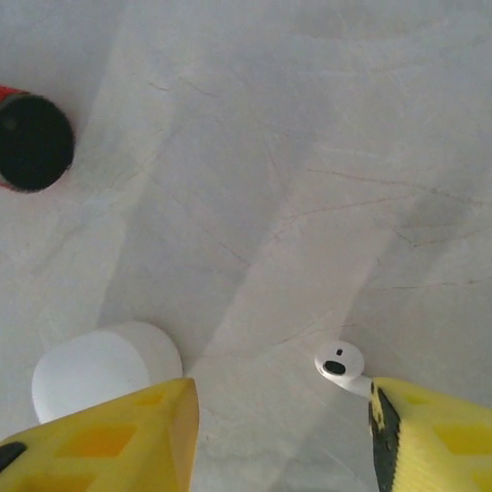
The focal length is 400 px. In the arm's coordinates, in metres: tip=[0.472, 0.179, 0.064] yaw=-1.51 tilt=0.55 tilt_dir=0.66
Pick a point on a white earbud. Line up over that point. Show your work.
White earbud: at (339, 361)
Spot straight below the gripper: (324, 350)
Offset right in the image: about 0.005 m
Offset up in the image: about -0.003 m
Image right, in the arm's axes = (cos(yaw), sin(yaw)) = (cos(-1.51), sin(-1.51)) = (0.061, -0.998)
Image up, in the arm's axes = (-sin(yaw), cos(yaw)) = (0.998, 0.061)
Move = offset right * image right + offset up * image up = 0.005 * (0.061, -0.998) + (-0.003) * (0.998, 0.061) = (-0.003, -0.005) m
Target = tip + move = (0.472, 0.179) + (-0.003, -0.005) = (0.469, 0.174) m
Distance to move = sqrt((-0.003)^2 + (-0.005)^2) = 0.006 m
Already lined up (within 0.02 m)? 0.006 < 0.02, so yes
